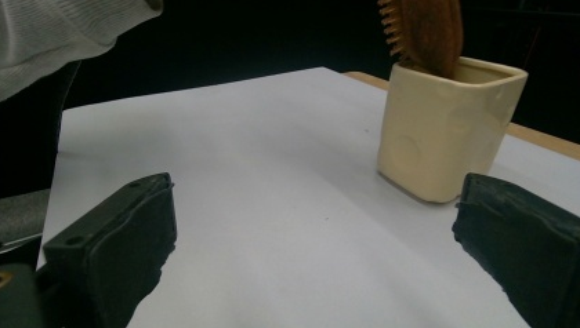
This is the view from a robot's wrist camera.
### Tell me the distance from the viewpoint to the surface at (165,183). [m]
It's roughly 0.084 m from the lens.

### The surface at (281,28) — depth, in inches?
44.1 in.

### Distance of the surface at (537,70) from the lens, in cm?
Close to 156.8 cm.

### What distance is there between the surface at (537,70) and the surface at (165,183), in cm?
They're about 205.9 cm apart.

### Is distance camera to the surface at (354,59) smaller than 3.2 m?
Yes.

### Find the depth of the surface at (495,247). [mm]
Around 78 mm.

